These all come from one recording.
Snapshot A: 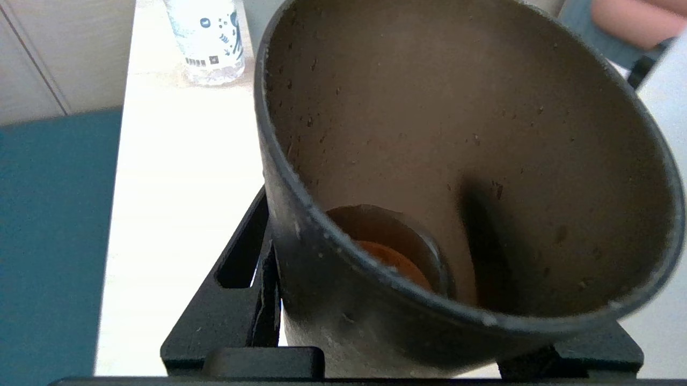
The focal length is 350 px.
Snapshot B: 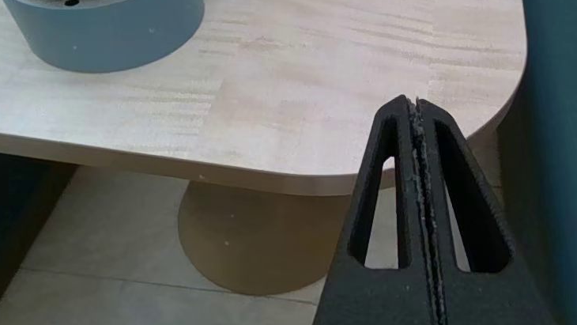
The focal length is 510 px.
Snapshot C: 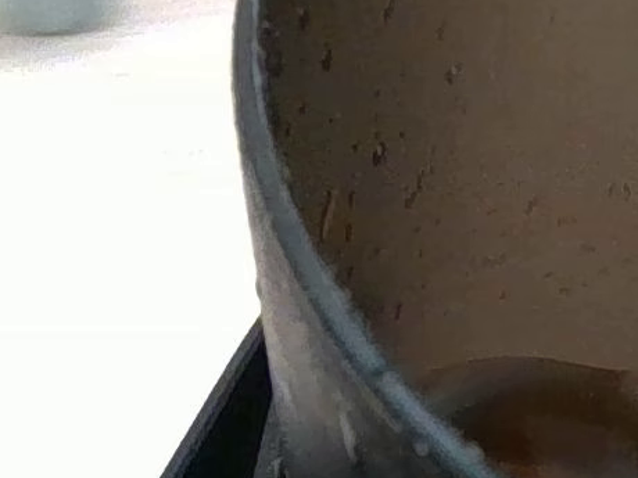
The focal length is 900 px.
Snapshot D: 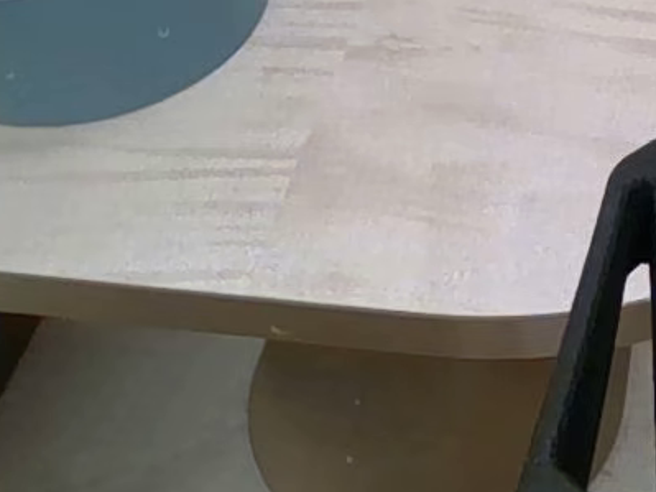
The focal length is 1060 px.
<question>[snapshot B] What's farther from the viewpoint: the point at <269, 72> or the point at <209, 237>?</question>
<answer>The point at <209, 237></answer>
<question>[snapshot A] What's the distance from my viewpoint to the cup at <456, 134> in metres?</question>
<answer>0.133 metres</answer>
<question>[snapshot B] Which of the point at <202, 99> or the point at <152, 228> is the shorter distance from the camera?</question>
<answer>The point at <202, 99></answer>
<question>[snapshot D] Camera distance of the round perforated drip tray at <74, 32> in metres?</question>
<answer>0.339 metres</answer>
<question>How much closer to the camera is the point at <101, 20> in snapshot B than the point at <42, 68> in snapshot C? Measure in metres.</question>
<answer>0.218 metres</answer>
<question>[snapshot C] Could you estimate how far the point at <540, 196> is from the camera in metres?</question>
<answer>0.147 metres</answer>
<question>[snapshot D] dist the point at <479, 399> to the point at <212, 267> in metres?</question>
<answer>0.887 metres</answer>
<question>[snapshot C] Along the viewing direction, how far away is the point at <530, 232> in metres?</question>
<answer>0.152 metres</answer>
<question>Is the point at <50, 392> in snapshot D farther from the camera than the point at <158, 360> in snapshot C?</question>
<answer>Yes</answer>
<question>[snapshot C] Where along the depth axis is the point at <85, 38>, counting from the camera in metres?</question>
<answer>0.558 metres</answer>
